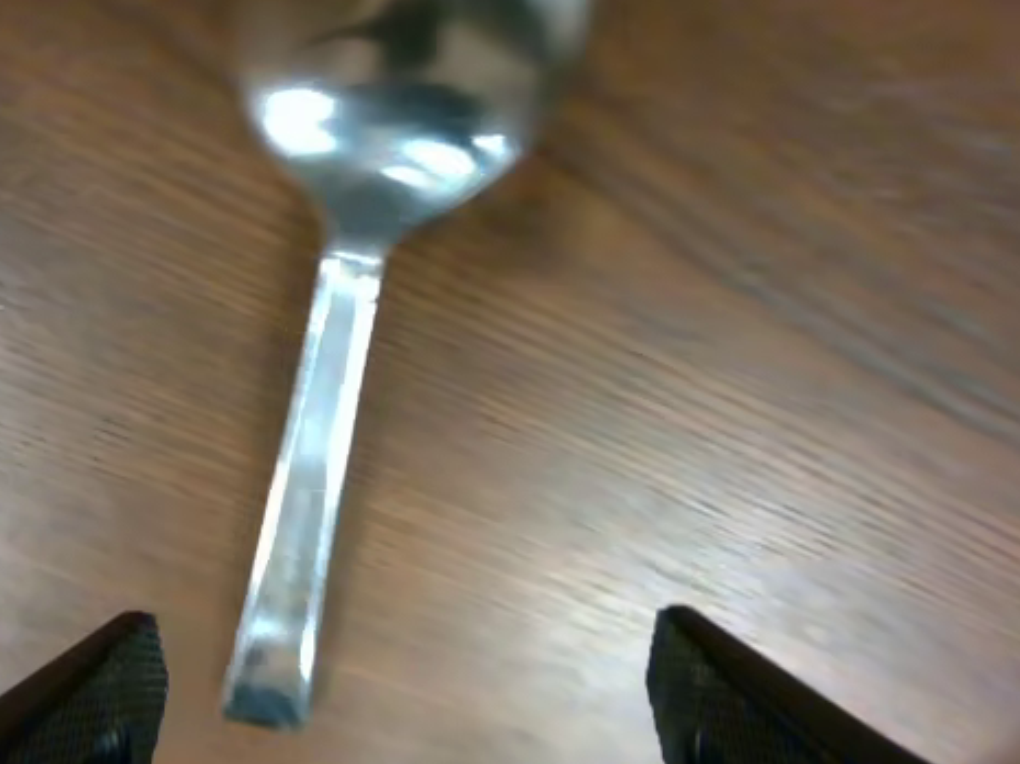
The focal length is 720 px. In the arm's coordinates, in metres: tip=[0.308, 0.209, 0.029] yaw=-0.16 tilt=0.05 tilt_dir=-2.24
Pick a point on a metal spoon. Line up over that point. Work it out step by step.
Metal spoon: pixel (398, 84)
Where the gripper would land: (414, 478)
Gap right in the image: about -0.003 m
Gap up in the image: about 0.066 m
Image right, in the arm's axes = (cos(yaw), sin(yaw)) = (cos(-0.16), sin(-0.16)) = (0.987, -0.159)
Image up, in the arm's axes = (-sin(yaw), cos(yaw)) = (0.159, 0.987)
Move = gap right * image right + gap up * image up = -0.003 * (0.987, -0.159) + 0.066 * (0.159, 0.987) = (0.008, 0.066) m
Goal = tip + move = (0.308, 0.209) + (0.008, 0.066) = (0.316, 0.275) m
Length of the move = sqrt(0.008^2 + 0.066^2) = 0.066 m
Lined up before the move (within 0.02 m)? 0.066 >= 0.02, so no
